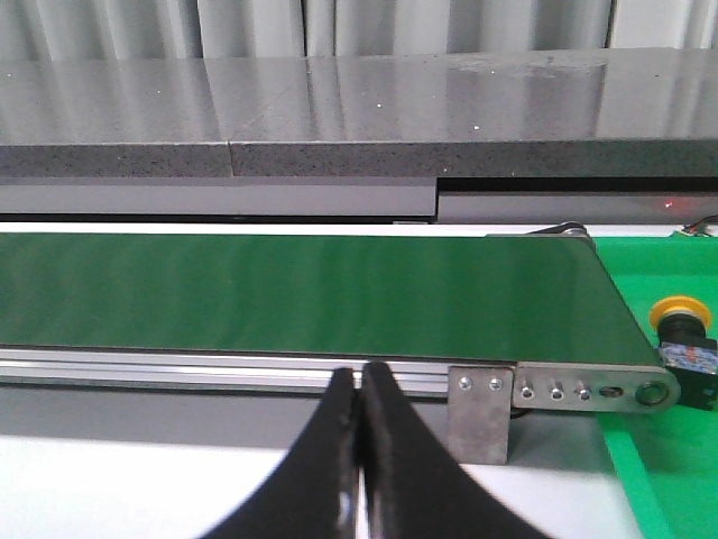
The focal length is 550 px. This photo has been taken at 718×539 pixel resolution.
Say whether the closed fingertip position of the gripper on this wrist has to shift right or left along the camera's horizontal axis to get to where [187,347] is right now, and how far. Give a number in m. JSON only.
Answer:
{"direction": "left", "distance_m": 0.098}

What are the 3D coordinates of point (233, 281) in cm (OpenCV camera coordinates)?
(-8.3, 1.7, 37.9)

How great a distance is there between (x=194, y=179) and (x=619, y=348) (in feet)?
1.54

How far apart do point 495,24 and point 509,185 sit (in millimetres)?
647

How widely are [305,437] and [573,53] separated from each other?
1.09 meters

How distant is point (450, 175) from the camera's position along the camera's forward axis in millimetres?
575

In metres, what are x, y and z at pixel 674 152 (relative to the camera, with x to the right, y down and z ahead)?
(0.308, -0.101, 0.538)

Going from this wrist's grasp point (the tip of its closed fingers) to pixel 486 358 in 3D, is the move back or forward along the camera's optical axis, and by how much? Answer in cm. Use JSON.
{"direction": "forward", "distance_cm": 17.9}

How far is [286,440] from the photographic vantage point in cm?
34.4

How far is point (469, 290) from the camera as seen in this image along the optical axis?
1.172 feet

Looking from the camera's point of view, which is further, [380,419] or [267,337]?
[267,337]

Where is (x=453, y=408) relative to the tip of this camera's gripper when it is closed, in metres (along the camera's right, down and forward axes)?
(0.051, 0.052, 0.189)

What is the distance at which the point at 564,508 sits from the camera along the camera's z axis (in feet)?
0.96

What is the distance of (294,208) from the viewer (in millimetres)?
627

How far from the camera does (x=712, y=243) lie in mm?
481

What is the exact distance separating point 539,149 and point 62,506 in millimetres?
487

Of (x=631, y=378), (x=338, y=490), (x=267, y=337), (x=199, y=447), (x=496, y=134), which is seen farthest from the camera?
(x=496, y=134)

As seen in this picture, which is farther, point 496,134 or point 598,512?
point 496,134

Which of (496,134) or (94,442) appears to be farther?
(496,134)

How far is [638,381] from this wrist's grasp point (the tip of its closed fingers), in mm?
219

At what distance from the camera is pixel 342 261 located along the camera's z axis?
0.40 m

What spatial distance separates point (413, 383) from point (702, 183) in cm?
44.9

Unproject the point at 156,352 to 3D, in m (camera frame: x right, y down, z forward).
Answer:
(-0.113, 0.054, 0.315)

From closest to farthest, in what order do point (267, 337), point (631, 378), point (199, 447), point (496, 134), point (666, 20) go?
point (631, 378) < point (267, 337) < point (199, 447) < point (496, 134) < point (666, 20)

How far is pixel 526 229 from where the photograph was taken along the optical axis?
589mm

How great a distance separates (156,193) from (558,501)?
51.4cm

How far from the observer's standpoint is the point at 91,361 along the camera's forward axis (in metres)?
0.32
